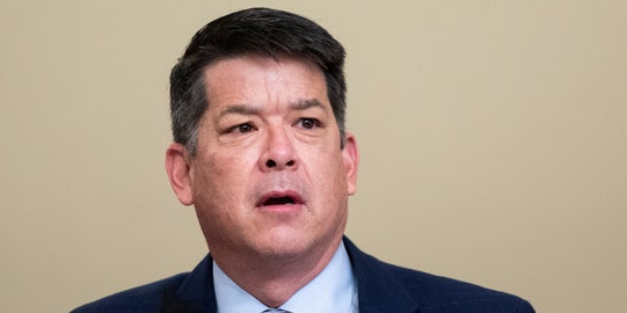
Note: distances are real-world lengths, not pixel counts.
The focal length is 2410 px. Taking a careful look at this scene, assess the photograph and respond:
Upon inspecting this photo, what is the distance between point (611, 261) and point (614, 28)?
0.72 metres

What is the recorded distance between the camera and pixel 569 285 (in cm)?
744

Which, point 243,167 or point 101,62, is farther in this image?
point 101,62

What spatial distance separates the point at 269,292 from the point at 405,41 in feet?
7.48

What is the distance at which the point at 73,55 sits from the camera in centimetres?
768

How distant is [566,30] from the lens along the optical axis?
24.4ft

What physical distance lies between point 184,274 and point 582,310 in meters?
1.86

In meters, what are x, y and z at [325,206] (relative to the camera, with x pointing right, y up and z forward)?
(0.03, -0.11, 5.24)

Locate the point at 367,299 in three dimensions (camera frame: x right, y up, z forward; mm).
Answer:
(122, -320, 5388)

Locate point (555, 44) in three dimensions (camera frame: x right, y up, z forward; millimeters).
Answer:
(748, 345, 7441)

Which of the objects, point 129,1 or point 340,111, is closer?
point 340,111

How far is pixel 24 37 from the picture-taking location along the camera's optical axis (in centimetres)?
769

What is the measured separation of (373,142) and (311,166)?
2.23 metres

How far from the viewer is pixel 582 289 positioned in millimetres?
7424

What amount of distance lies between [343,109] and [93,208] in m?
2.11

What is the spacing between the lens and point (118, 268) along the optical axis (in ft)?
25.2

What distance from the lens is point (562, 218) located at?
745cm

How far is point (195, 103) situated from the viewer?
5.64 meters

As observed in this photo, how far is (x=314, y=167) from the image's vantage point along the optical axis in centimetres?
528

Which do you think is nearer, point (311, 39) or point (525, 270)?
point (311, 39)

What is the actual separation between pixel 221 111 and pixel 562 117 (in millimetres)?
2230
